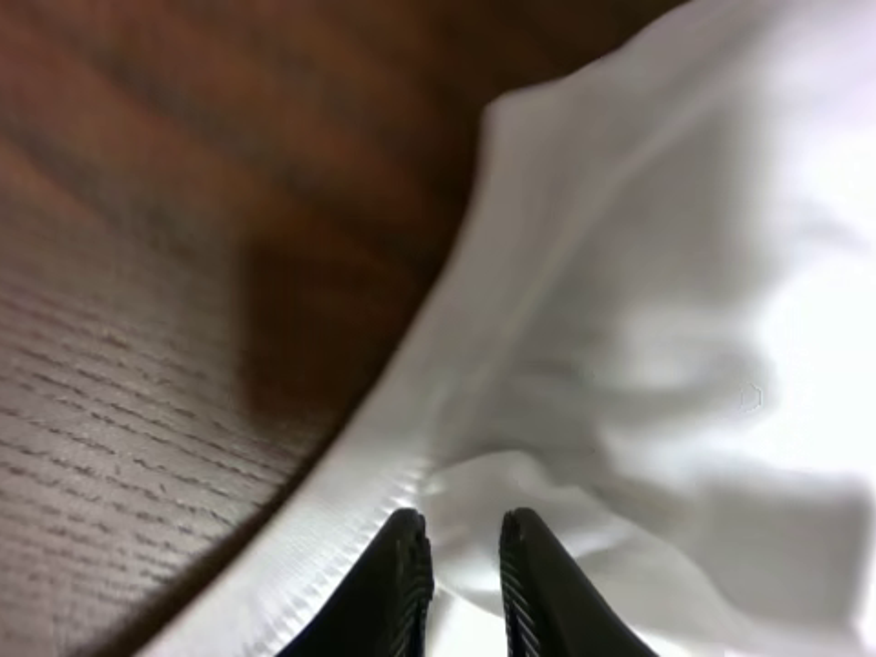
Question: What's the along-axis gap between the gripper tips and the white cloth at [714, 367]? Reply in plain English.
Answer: The approach-axis offset between the TCP and the white cloth at [714, 367] is 3.7cm.

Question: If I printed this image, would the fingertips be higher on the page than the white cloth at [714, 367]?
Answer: No.

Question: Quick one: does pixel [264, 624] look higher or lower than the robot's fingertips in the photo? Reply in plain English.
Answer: In the photo, pixel [264, 624] appears lower than the robot's fingertips.

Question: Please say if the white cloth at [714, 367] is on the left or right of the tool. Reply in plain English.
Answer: Compared with the jaws, the white cloth at [714, 367] is off to the right.

